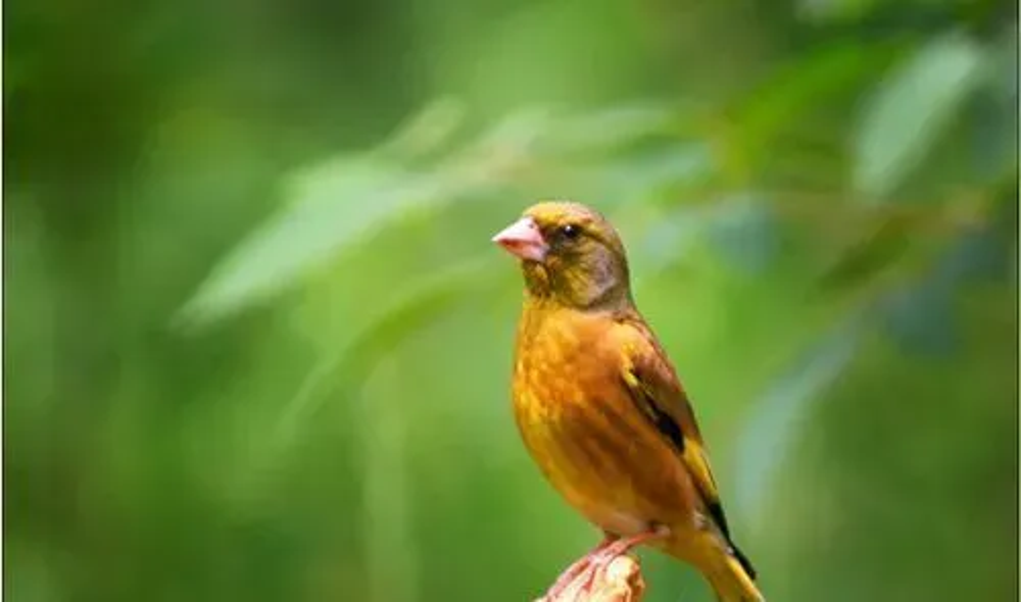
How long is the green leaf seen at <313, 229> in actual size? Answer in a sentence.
Judging from the image, the green leaf seen at <313, 229> is about 10 centimeters long.
